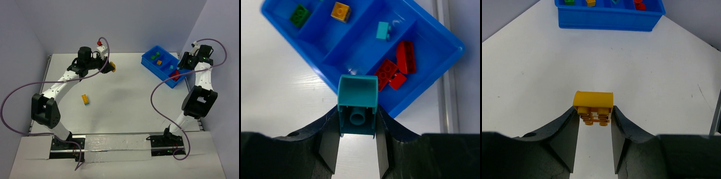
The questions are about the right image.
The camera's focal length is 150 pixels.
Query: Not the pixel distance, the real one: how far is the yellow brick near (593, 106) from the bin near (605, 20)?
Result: Approximately 16.7 inches.
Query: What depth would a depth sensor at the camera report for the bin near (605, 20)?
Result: Approximately 18.3 inches.
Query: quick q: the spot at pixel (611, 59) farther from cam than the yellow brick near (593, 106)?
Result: Yes.
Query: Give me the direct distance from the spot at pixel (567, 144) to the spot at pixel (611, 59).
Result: Approximately 15.6 inches.
